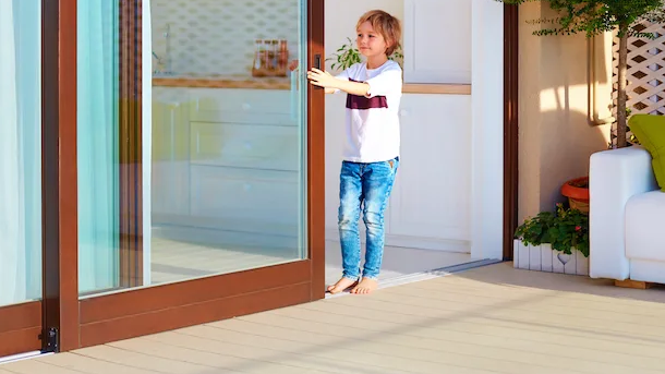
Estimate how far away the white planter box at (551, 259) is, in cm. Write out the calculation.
Edges: (513, 253), (589, 262)
Actual size ≈ 34.9 cm
Size in pixels = √((589 - 513)² + (262 - 253)²) = 77 px
Focal length ≈ 1160 px
Depth = focal length · actual size / size in pixels = 1160 · 34.9 / 77 = 525.8 cm
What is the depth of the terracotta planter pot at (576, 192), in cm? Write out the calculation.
Edges: (582, 176), (582, 212)
Actual size ≈ 16.4 cm
Size in pixels = 212 - 176 = 36 px
Depth = focal length · actual size / size in pixels = 1160 · 16.4 / 36 = 528.4 cm
